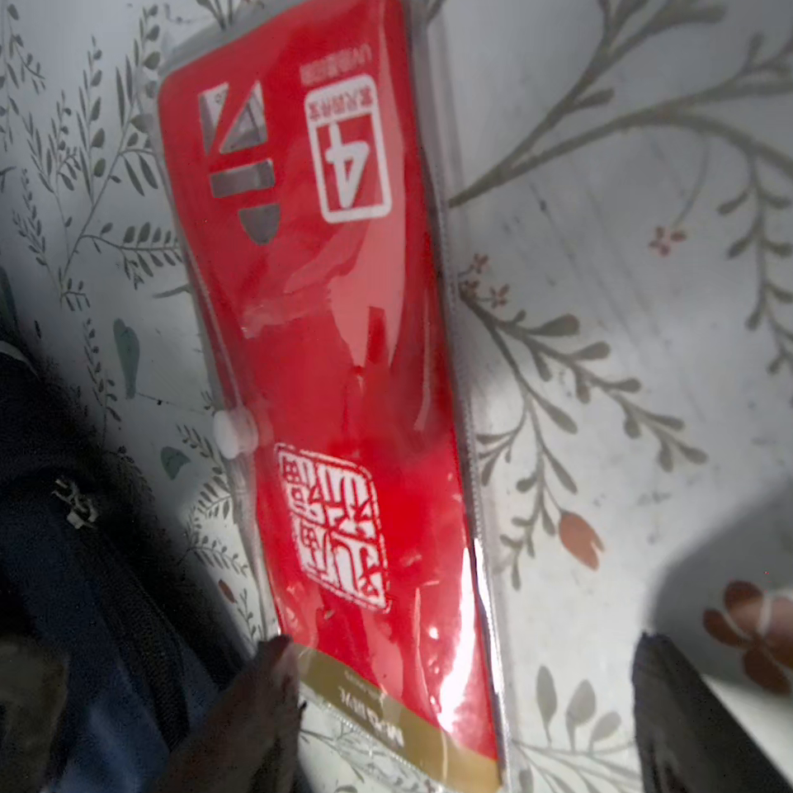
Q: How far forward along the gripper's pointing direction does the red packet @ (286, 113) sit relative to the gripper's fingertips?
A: ~0.054 m
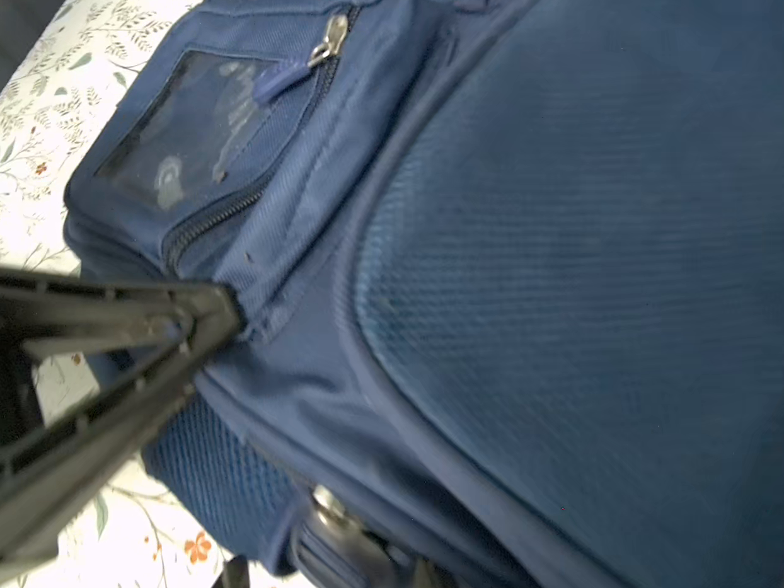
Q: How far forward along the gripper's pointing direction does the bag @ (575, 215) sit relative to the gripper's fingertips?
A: ~0.020 m
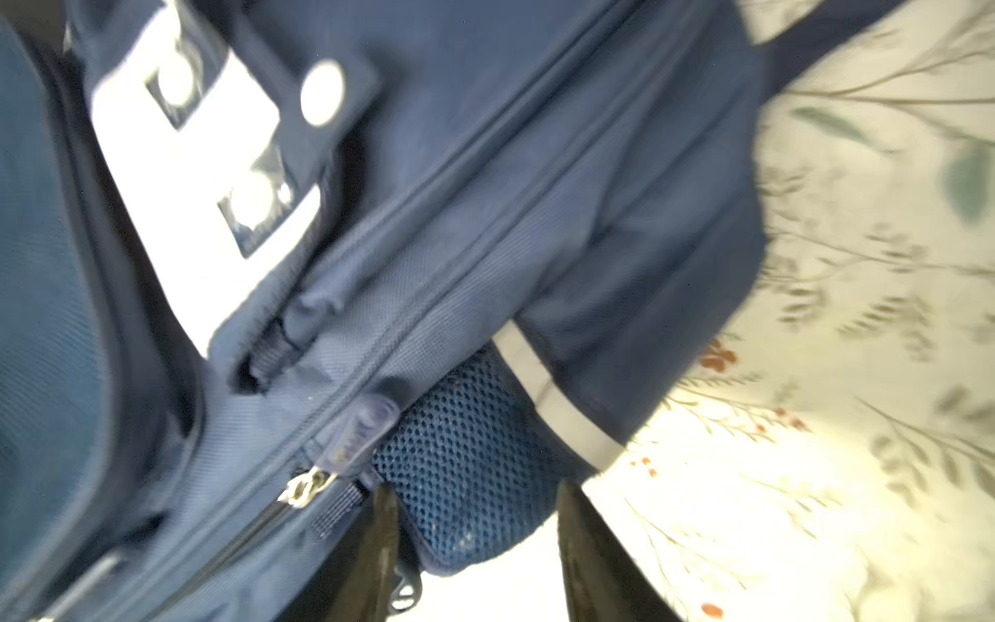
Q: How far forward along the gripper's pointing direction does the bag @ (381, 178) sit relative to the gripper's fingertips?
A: ~0.036 m
